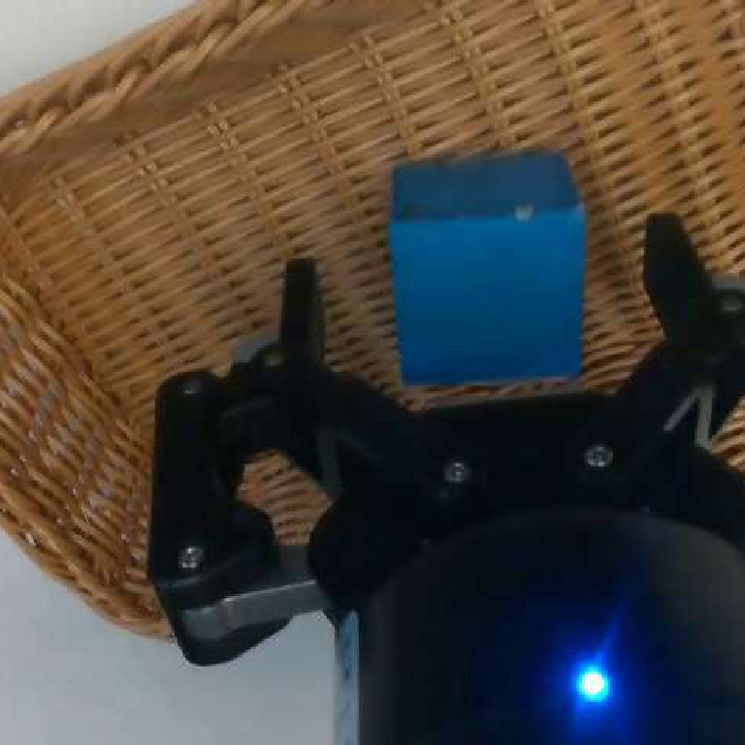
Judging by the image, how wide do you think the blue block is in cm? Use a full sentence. The span of the blue block from edge to edge is 5 centimetres.
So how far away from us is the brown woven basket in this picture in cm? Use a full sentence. From the lens, the brown woven basket is about 31 centimetres away.
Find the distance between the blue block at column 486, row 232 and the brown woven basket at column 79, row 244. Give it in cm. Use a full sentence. The estimated distance from the brown woven basket at column 79, row 244 to the blue block at column 486, row 232 is 14 centimetres.
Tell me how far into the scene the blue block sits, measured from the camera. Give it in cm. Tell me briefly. The blue block sits 24 centimetres from the camera.
